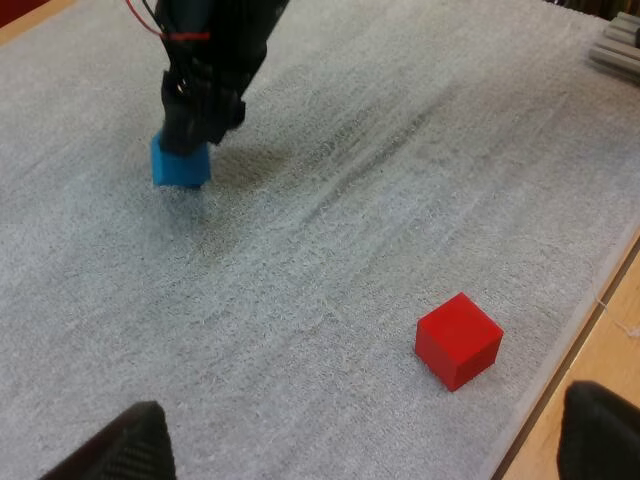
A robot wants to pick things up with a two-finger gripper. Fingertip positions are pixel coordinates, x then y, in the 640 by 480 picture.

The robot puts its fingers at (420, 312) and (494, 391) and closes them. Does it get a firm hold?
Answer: Yes

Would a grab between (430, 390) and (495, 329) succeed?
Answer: Yes

